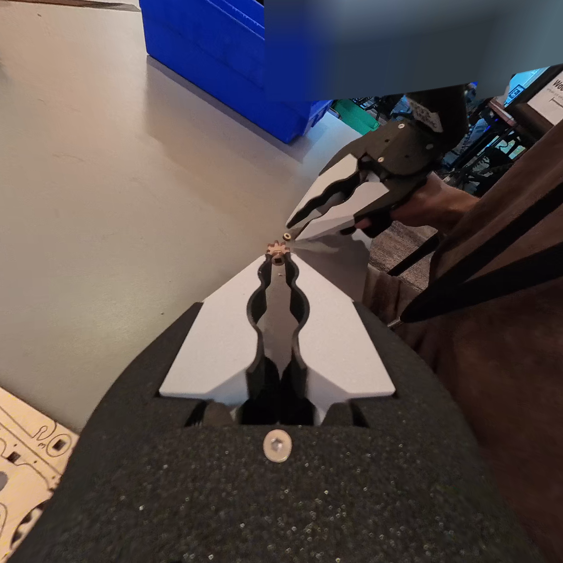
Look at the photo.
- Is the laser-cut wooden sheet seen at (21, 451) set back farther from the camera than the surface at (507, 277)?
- no
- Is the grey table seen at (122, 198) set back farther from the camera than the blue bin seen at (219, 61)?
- no
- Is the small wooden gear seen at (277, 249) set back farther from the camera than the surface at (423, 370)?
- yes
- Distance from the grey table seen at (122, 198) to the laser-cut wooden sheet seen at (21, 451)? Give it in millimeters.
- distance from the laser-cut wooden sheet seen at (21, 451) to the grey table seen at (122, 198) is roughly 188 millimeters
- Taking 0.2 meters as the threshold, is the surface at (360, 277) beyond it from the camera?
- yes
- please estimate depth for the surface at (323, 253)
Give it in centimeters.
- Measured from the camera, the surface at (323, 253) is 28.5 centimeters away.
